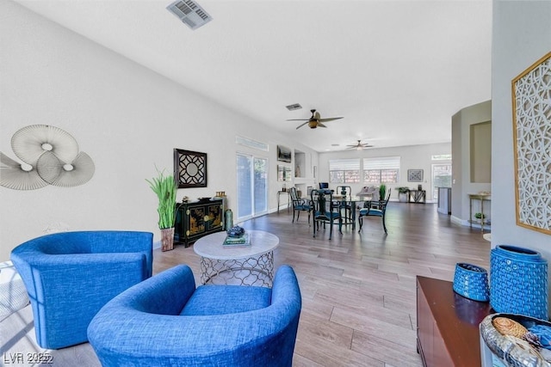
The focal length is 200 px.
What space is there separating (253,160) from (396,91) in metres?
3.95

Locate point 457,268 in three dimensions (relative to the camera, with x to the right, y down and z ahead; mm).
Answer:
(1037, 486, 1131)

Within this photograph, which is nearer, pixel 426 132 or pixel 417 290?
pixel 417 290

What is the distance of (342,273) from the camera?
2.50m

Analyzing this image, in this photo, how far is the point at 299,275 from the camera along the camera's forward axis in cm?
245

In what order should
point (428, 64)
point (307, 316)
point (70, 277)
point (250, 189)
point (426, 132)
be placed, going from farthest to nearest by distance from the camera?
point (426, 132), point (250, 189), point (428, 64), point (307, 316), point (70, 277)

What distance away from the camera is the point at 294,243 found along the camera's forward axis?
146 inches

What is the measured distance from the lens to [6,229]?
2.06 metres

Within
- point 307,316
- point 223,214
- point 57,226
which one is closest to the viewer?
point 307,316

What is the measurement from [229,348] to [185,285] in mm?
816

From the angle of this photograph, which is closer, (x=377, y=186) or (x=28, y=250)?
(x=28, y=250)

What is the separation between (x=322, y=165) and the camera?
470 inches

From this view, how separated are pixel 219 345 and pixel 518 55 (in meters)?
1.83

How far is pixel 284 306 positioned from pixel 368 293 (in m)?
1.83

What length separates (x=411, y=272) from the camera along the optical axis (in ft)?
8.28

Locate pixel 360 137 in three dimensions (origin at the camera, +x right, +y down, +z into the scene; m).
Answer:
(3.43, -1.84, 8.02)

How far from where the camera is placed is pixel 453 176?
18.3 feet

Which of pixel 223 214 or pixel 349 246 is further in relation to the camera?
pixel 223 214

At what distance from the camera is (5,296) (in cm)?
144

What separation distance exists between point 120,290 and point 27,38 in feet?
9.84

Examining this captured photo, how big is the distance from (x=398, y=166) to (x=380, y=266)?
9165mm

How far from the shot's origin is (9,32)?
2.08m

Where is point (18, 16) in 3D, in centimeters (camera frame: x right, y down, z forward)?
(-276, -179, 213)
